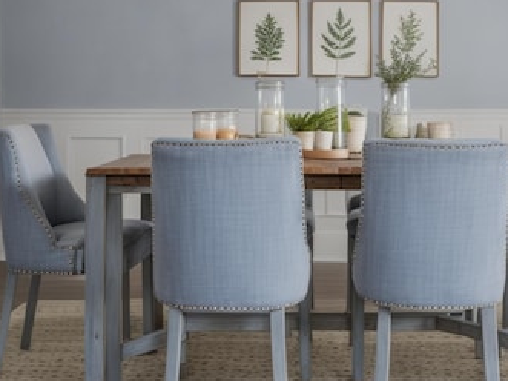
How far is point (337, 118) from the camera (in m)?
3.471
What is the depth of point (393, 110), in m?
3.463
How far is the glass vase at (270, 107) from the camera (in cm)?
349.2
